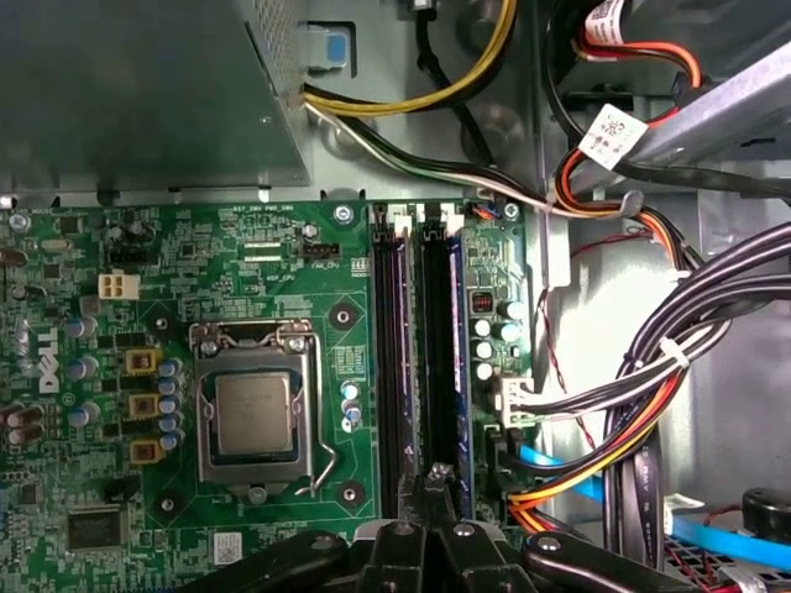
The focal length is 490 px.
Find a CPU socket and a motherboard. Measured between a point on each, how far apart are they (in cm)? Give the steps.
CPU socket: pixel (253, 383), depth ≈ 19.9 cm
Motherboard: pixel (229, 376), depth ≈ 19.9 cm
Difference in the image plane ≈ 1.1 cm
Depth difference = 19.9 − 19.9 = 0.0 cm
Total distance = √(difference in the image plane² + depth difference²) = √(1.1² + 0.0²) = 1.1 cm
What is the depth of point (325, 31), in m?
0.221
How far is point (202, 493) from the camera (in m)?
0.203
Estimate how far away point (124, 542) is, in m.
0.199
